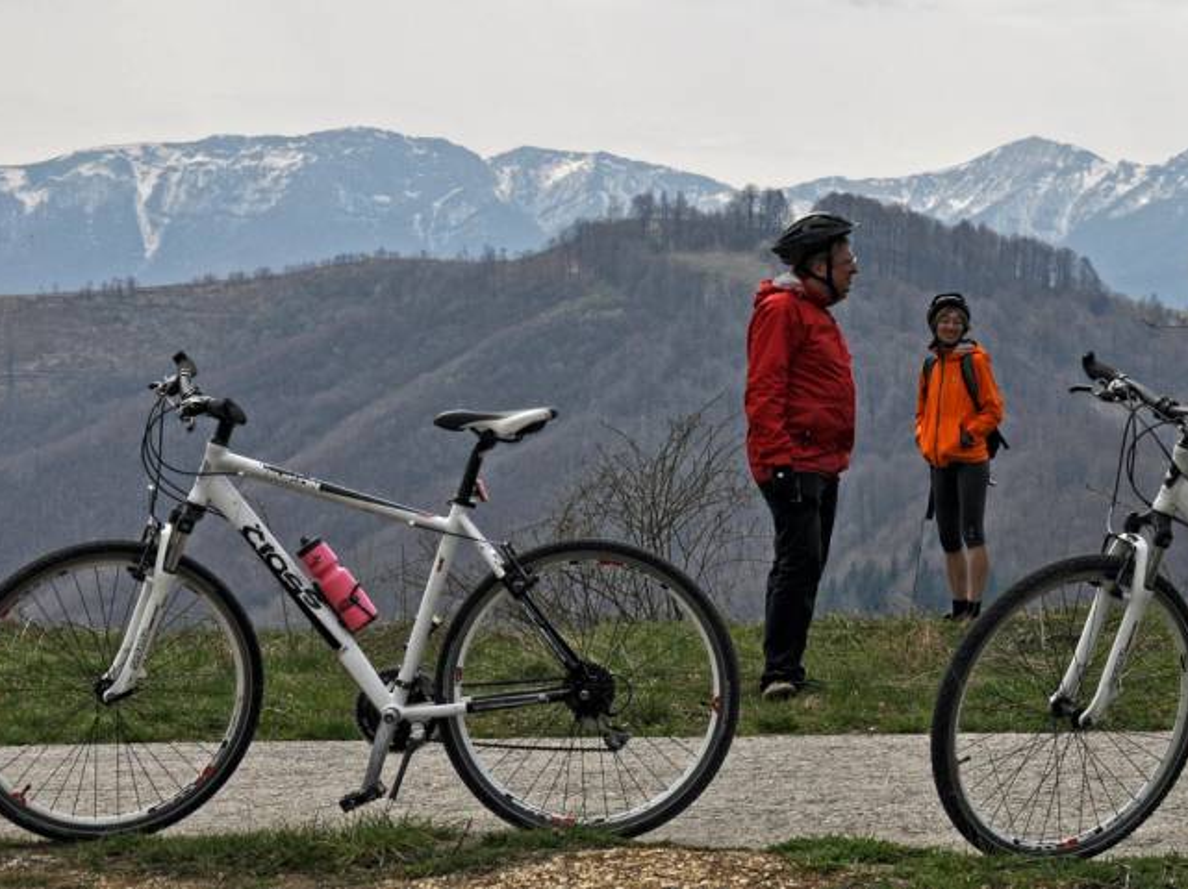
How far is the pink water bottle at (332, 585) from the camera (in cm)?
564.8
